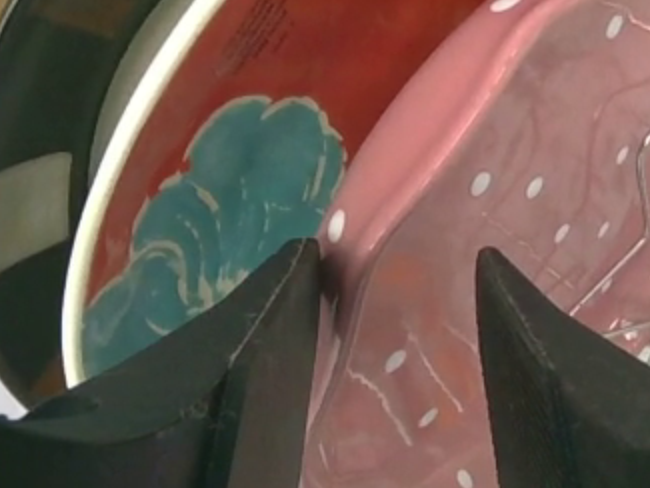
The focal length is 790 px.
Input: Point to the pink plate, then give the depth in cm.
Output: 577,177, 20.4cm
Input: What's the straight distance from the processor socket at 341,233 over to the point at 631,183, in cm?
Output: I can't tell, because I don't see any processor socket.
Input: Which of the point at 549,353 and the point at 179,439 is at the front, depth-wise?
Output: The point at 179,439, by the look of it.
